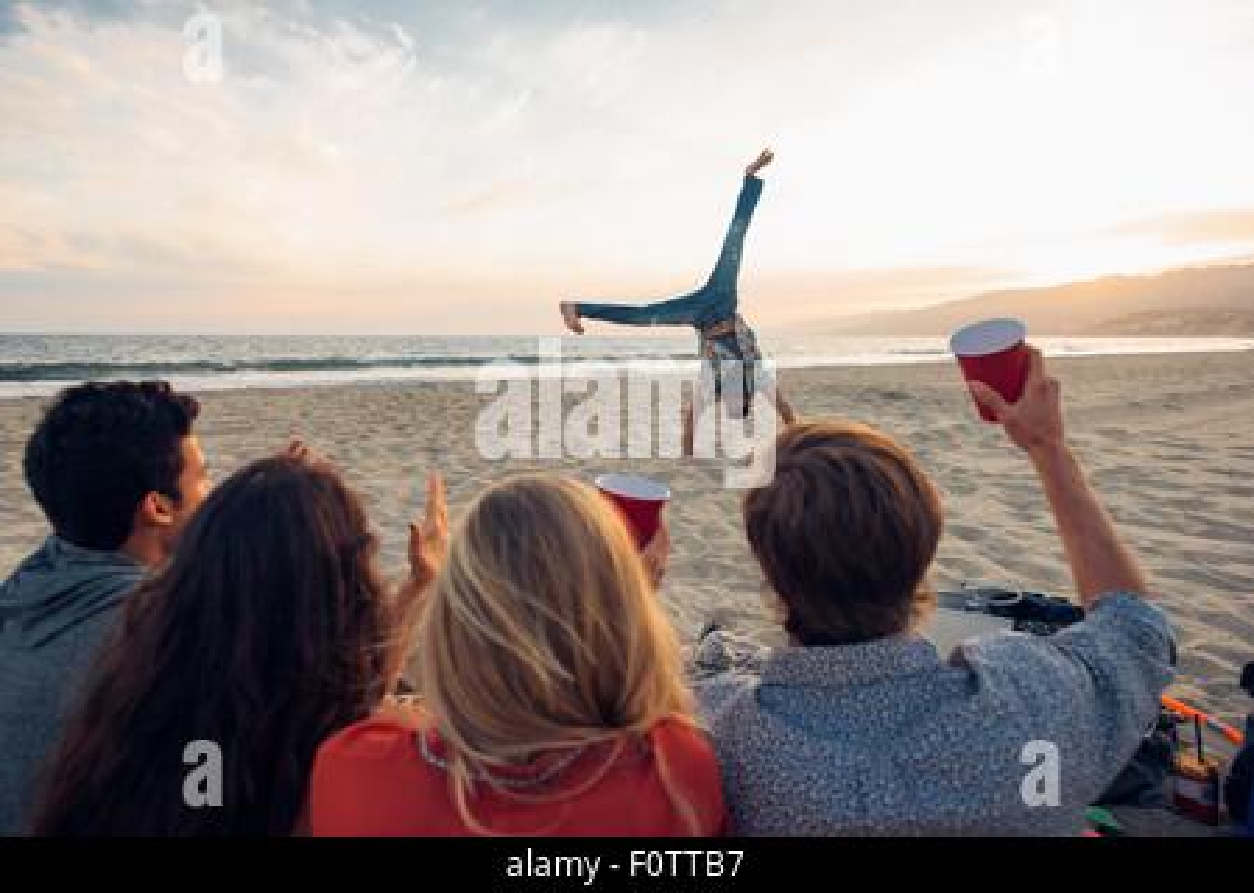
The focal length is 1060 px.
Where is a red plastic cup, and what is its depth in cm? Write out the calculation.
Position in the image: (995, 358)
Edge pixels: (984, 322), (995, 419)
Size in the image = √((995 − 984)² + (419 − 322)²) = 98 px
Physical size ≈ 13.3 cm
Depth = focal length × physical size / size in the image = 1060 × 13.3 / 98 = 143.9 cm
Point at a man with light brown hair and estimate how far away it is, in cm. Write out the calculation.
Position in the image: (895, 682)
Edge pixels: (699, 687), (1168, 637)
Size in the image = √((1168 − 699)² + (687 − 637)²) = 472 px
Physical size ≈ 50.6 cm
Depth = focal length × physical size / size in the image = 1060 × 50.6 / 472 = 113.6 cm
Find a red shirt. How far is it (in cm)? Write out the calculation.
Position in the image: (425, 807)
Edge pixels: (311, 785), (721, 791)
Size in the image = √((721 − 311)² + (791 − 785)²) = 410 px
Physical size ≈ 39.9 cm
Depth = focal length × physical size / size in the image = 1060 × 39.9 / 410 = 103.2 cm
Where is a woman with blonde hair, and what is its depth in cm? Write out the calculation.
Position in the image: (532, 690)
Edge pixels: (423, 833), (663, 531)
Size in the image = √((663 − 423)² + (833 − 531)²) = 386 px
Physical size ≈ 38.2 cm
Depth = focal length × physical size / size in the image = 1060 × 38.2 / 386 = 104.9 cm
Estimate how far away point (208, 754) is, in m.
1.148
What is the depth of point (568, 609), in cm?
105.8
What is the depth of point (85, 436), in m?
1.506
